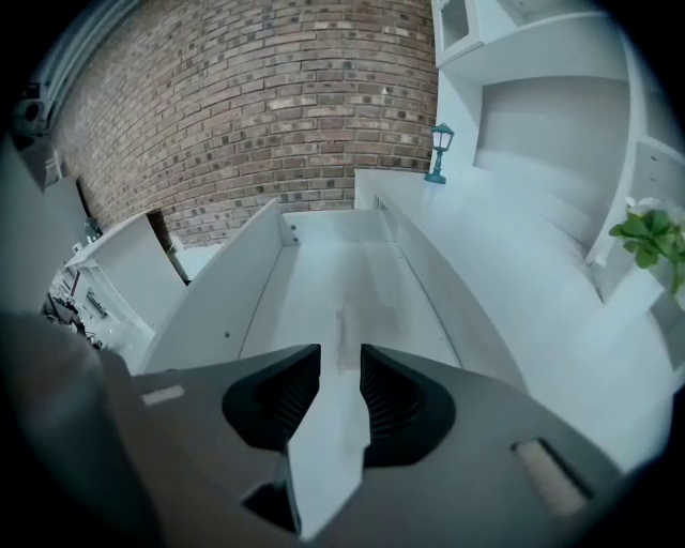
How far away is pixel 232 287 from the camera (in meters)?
0.183

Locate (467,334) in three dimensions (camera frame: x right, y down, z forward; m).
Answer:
(0.137, 0.072, 0.144)

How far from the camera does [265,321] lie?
0.221 m

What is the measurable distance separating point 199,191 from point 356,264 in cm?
107.4

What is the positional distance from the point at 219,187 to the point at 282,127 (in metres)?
0.484

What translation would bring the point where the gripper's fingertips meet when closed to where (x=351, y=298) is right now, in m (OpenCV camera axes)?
(0.022, -0.006, 0.152)

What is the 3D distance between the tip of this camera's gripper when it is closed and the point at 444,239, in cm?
15.5

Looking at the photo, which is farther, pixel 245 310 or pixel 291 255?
pixel 291 255

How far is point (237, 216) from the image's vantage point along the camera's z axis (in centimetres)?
85.9

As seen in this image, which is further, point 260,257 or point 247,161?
point 247,161

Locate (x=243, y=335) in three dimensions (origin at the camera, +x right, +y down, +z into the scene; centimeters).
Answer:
(-13.6, 9.2, 19.3)

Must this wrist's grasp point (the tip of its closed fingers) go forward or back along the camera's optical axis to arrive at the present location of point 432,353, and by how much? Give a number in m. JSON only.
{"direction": "forward", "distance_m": 0.072}

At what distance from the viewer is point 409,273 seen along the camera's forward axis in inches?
11.94

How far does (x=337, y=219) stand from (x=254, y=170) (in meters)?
0.700

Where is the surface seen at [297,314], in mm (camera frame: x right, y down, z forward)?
(-68, 68, 234)

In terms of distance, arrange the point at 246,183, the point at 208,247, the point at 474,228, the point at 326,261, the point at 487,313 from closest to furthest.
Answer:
the point at 487,313, the point at 474,228, the point at 326,261, the point at 246,183, the point at 208,247

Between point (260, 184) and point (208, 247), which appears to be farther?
point (208, 247)

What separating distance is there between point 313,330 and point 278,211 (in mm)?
281

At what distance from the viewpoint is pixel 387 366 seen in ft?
0.234

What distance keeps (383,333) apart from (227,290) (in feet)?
0.684

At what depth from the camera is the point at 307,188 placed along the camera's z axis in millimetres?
803

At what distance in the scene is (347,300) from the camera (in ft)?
0.839

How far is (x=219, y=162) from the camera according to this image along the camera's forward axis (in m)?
0.650

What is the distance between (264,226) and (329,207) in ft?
2.138

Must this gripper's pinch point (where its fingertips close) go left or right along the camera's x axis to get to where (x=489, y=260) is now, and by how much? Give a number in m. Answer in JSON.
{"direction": "right", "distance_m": 0.157}

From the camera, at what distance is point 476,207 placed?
0.263 meters

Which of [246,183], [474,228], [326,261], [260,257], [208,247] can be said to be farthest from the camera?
[208,247]
